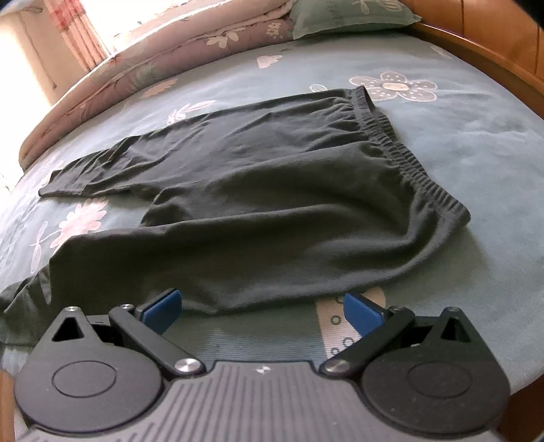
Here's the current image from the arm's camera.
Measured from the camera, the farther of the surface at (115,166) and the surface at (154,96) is the surface at (154,96).
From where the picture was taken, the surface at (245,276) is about 19.8 cm away.
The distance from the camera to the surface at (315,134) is 26.8 cm.
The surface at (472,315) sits 13.0 cm from the camera.
